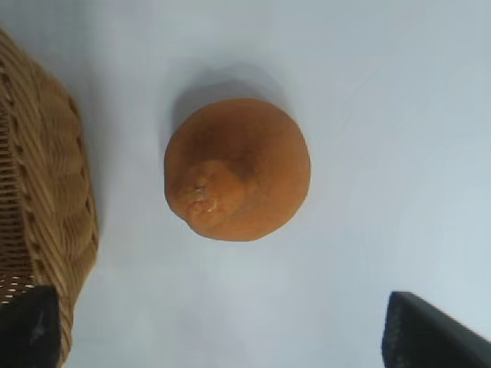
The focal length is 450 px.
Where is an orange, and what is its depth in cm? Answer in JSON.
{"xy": [237, 168], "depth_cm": 22.2}
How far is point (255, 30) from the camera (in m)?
0.267
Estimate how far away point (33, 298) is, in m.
0.107
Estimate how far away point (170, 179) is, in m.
0.240
